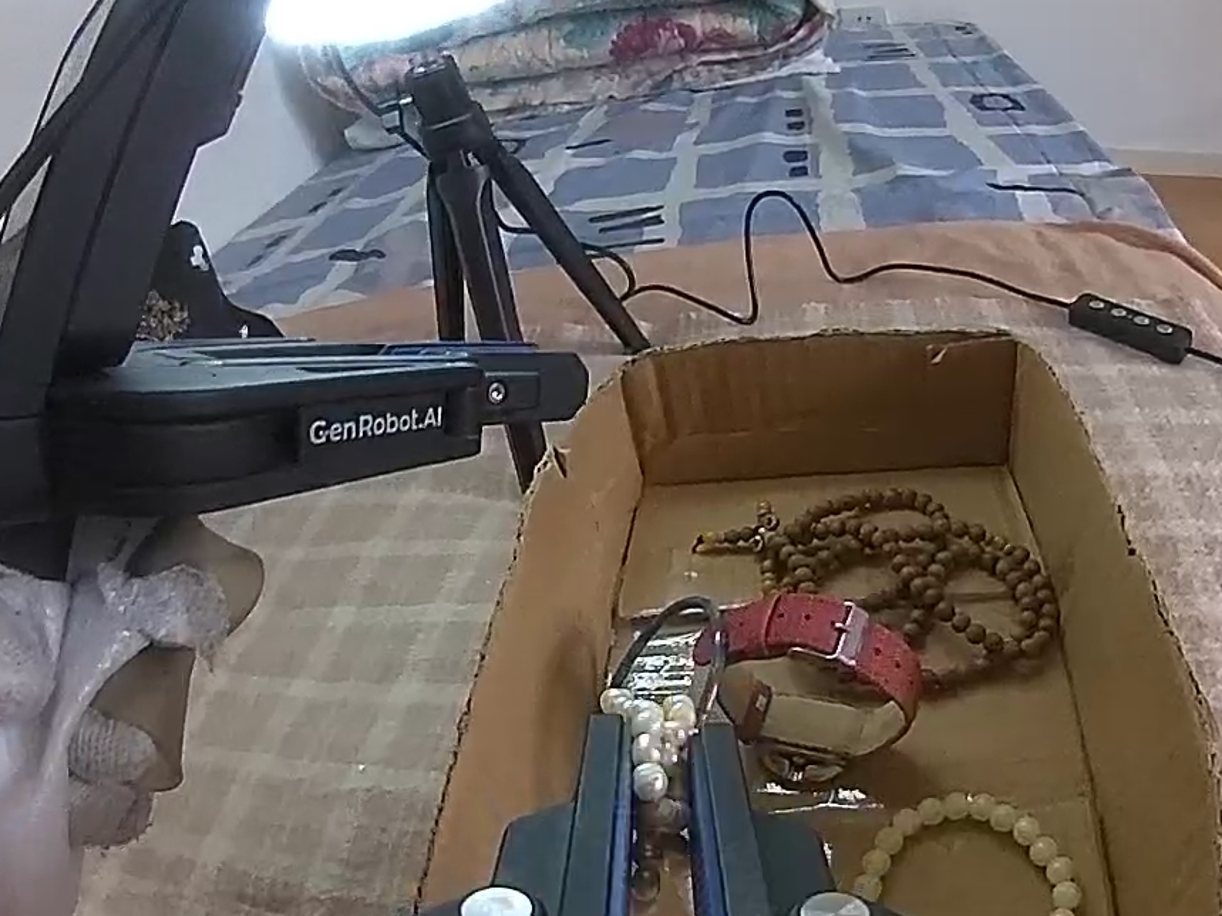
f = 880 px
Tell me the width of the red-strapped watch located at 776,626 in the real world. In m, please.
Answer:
Approximately 0.05 m.
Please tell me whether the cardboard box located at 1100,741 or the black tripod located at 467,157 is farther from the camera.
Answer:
The black tripod.
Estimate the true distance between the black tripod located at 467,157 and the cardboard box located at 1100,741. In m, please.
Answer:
Approximately 0.34 m.
